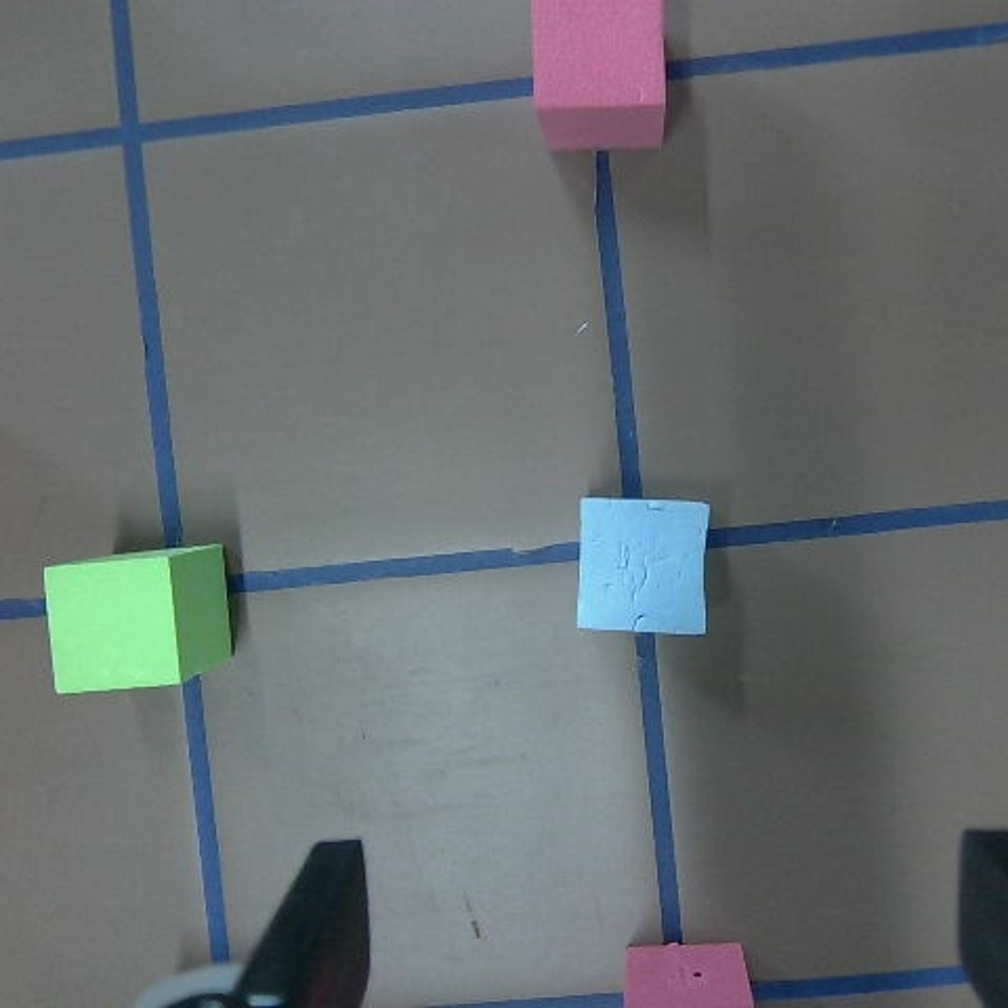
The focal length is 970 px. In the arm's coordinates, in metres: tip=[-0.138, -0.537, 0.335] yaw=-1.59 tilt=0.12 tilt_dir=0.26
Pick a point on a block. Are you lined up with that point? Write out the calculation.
Block: pixel (135, 618)
Where the gripper would land: (636, 637)
Gap right in the image: about -0.230 m
Gap up in the image: about 0.014 m
Image right, in the arm's axes = (cos(yaw), sin(yaw)) = (cos(-1.59), sin(-1.59)) = (-0.019, -1.000)
Image up, in the arm's axes = (-sin(yaw), cos(yaw)) = (1.000, -0.019)
Move = gap right * image right + gap up * image up = -0.230 * (-0.019, -1.000) + 0.014 * (1.000, -0.019) = (0.018, 0.230) m
New position = tip + move = (-0.138, -0.537) + (0.018, 0.230) = (-0.120, -0.307) m
Distance to move = sqrt(0.018^2 + 0.230^2) = 0.231 m
Lined up (within 0.02 m)? 0.231 >= 0.02, so no
